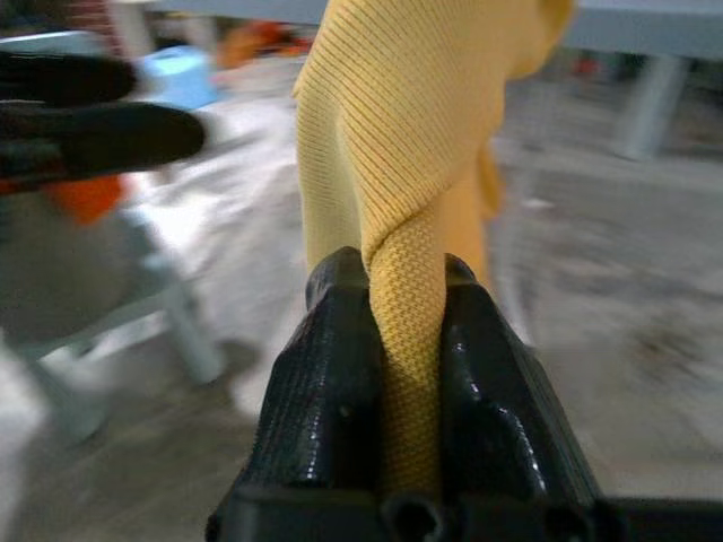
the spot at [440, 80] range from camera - 6.8 centimetres
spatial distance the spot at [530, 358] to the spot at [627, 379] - 103.0 centimetres
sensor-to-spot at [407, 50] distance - 6.8 centimetres
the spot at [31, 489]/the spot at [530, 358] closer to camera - the spot at [530, 358]
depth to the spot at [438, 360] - 6.3 centimetres
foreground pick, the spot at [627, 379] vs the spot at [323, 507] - the spot at [323, 507]
